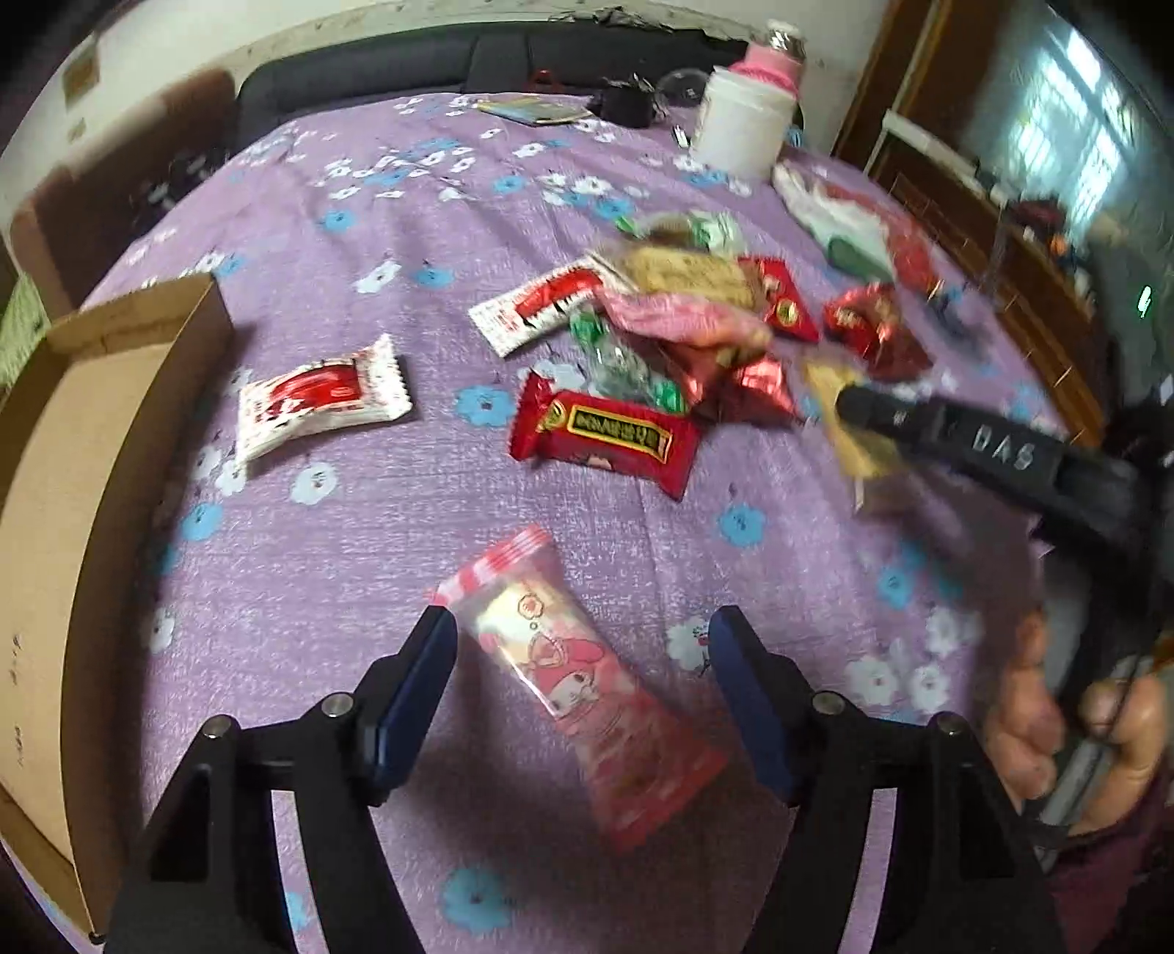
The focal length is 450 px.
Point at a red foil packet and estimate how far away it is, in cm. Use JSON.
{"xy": [569, 425], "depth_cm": 15.0}
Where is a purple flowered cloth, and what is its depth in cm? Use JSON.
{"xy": [356, 223], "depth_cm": 22.6}
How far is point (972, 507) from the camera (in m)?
0.183
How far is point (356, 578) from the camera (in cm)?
13.2
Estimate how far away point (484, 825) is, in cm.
10.2
